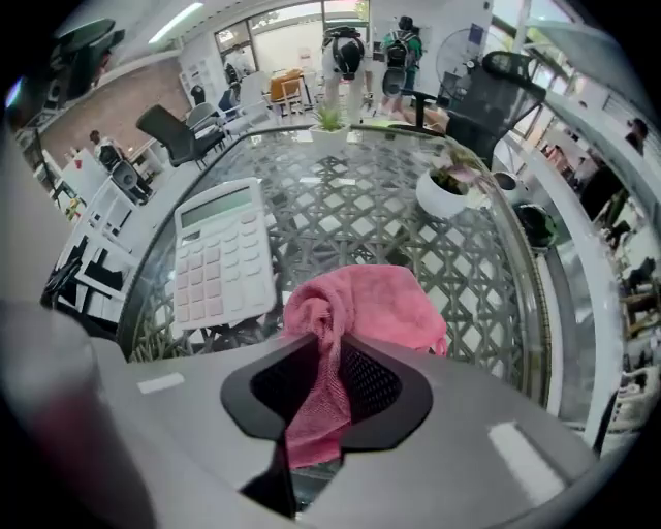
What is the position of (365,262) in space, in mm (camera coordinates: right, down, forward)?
(36, 5, 164)

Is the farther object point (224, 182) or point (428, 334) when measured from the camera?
point (224, 182)

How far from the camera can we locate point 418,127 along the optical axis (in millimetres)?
770

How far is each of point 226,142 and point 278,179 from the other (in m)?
2.680

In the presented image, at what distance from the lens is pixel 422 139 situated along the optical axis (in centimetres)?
28.5

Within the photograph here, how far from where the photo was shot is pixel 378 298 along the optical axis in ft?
0.402

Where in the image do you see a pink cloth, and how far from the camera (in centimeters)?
(371, 309), 12.0 centimeters

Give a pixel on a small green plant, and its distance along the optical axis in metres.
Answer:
(328, 120), 0.198 metres

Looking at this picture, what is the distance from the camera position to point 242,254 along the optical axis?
0.134 metres

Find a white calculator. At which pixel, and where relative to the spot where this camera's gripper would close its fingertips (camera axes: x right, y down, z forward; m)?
(223, 258), offset (-0.098, -0.053, 0.027)

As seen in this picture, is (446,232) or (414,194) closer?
(446,232)

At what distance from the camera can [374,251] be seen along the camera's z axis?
170 mm

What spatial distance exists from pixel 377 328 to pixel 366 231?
111mm

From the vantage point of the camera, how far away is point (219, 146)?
5.729 feet

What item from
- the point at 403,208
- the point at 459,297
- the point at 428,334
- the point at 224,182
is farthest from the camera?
the point at 224,182

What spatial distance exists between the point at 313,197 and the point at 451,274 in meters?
0.204

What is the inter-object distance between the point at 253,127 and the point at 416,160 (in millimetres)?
1772

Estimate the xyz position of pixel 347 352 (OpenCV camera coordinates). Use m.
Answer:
(0.010, 0.060, 0.090)

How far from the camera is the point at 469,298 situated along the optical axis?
0.136 metres

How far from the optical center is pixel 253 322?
5.53 inches
